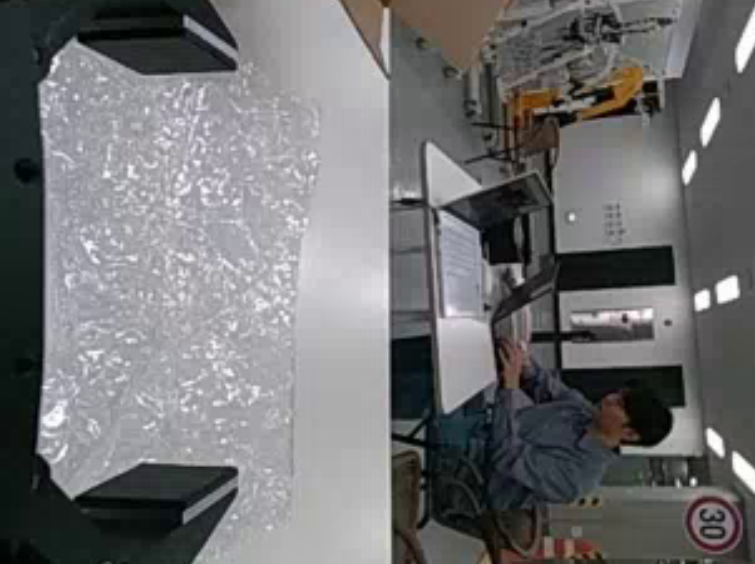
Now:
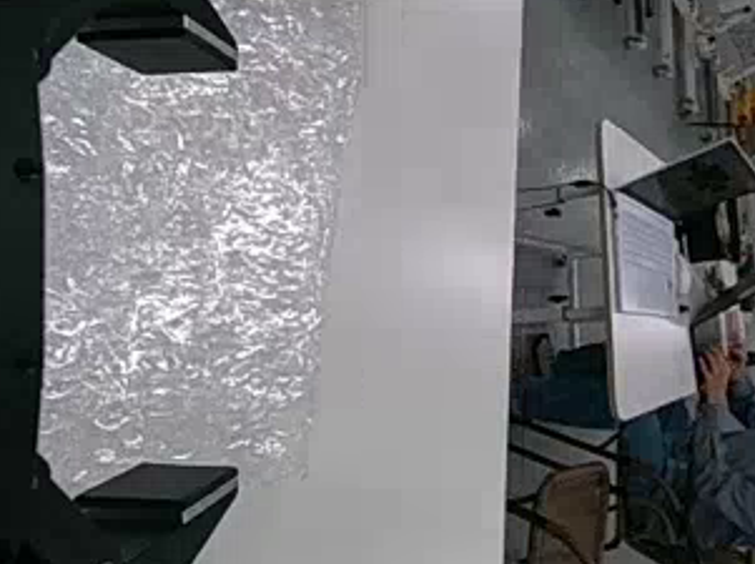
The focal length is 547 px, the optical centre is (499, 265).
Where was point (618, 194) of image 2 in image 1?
[440, 211]
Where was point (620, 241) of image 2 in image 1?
[442, 255]
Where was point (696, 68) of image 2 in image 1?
[479, 72]
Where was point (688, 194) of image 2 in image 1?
[495, 211]
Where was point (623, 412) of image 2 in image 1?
[446, 405]
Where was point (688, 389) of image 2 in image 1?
[491, 377]
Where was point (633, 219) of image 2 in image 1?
[451, 233]
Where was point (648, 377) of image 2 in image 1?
[463, 371]
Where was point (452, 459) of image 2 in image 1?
[357, 478]
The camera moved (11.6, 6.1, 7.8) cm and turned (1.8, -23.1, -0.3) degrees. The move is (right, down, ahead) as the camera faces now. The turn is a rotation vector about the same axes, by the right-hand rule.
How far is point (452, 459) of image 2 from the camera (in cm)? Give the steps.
Match in image 1: (357, 478)
Lens distortion: small
With the camera's turn undone = (357, 478) rotated by (-1.8, 23.1, 0.3) degrees = (580, 493)
Shift in x = 580 - 452 = 128 px
Pixels from centre = 580 - 499 = 81 px
Depth = (focal length * move right - pixels from centre * move ahead) / shift = (547 * 11.6 - 81 * 7.8) / 128 = (6345.2 - 631.8) / 128 = 5713.4 / 128 = 44.6 cm
